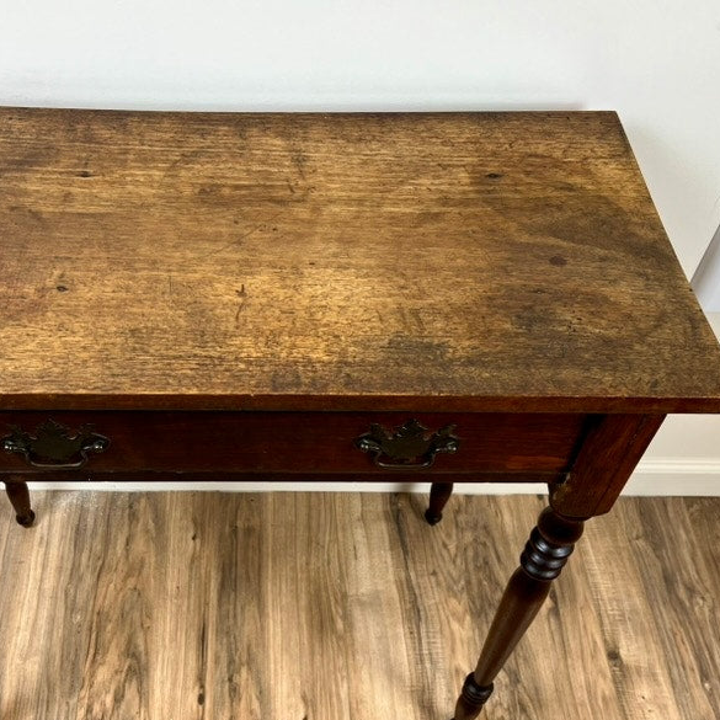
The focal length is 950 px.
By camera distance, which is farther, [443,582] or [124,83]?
[443,582]

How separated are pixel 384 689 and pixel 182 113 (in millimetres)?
765

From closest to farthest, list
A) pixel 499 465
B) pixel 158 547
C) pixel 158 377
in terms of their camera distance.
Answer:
pixel 158 377 → pixel 499 465 → pixel 158 547

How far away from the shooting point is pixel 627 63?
40.4 inches

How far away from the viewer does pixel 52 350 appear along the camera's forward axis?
734 millimetres

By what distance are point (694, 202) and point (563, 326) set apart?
1.43 ft

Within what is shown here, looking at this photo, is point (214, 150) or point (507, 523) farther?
point (507, 523)

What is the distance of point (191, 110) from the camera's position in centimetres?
102

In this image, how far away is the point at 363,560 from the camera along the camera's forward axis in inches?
53.8

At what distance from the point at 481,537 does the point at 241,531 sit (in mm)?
356

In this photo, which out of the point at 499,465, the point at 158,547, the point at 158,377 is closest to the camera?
the point at 158,377

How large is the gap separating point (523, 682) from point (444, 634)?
12 cm

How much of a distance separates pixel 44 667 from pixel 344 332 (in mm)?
725

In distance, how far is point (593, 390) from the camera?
30.1 inches

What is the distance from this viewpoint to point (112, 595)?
128cm

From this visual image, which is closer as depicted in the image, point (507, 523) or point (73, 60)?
point (73, 60)

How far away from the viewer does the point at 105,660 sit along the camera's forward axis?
1.21 metres

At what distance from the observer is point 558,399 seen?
760 millimetres

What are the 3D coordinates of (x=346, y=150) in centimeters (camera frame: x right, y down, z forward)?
(-1, -21, 96)

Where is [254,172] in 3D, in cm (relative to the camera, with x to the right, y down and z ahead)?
(-10, -18, 92)

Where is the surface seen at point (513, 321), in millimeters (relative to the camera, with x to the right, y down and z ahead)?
(126, -30, 808)

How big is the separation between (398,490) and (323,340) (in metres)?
0.72

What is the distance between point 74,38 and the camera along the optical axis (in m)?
0.95
